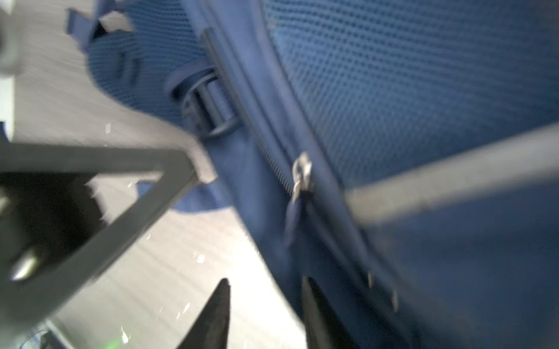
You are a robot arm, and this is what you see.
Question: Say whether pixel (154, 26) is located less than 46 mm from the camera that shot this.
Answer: no

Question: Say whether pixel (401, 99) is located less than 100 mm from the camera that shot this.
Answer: yes

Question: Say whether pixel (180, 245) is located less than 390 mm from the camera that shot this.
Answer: yes

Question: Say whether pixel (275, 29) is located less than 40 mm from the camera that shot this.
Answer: no

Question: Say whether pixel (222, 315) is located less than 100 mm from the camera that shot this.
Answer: yes

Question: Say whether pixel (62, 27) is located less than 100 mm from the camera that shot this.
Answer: no

